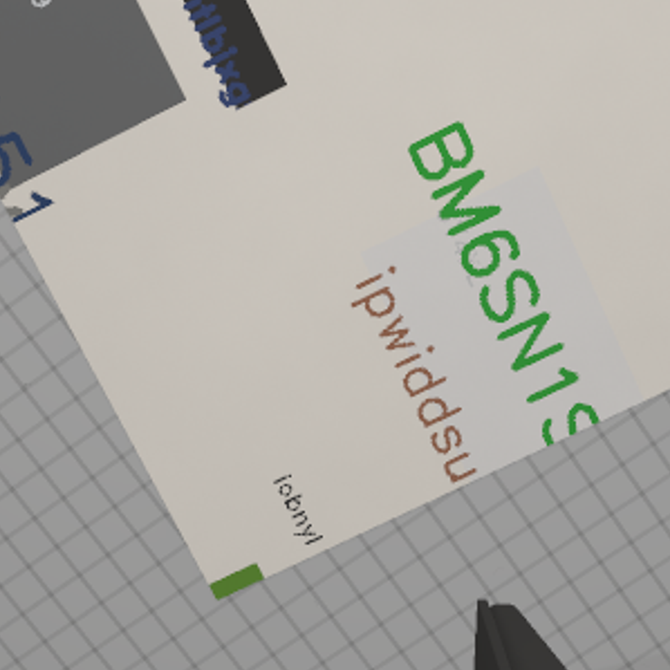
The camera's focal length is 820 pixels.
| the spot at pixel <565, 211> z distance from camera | 7 inches |
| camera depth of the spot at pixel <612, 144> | 7 inches |
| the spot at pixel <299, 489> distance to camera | 8 inches |
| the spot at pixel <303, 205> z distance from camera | 7 inches |
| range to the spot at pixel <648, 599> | 8 inches |
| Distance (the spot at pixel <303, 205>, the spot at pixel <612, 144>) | 3 inches |
